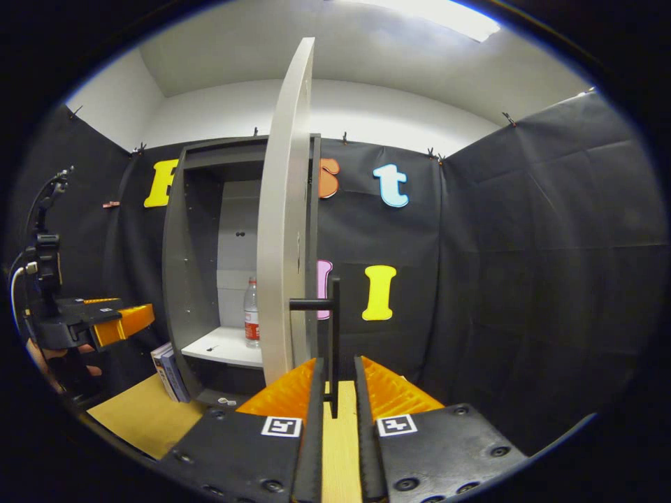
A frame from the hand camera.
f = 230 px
<question>What's the camera depth reading for the pale grey cabinet door, in millimeters? Just the number.</question>
<answer>120</answer>
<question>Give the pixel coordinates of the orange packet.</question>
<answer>Orange packet not visible</answer>
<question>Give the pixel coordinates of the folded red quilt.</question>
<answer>Can't see any folded red quilt</answer>
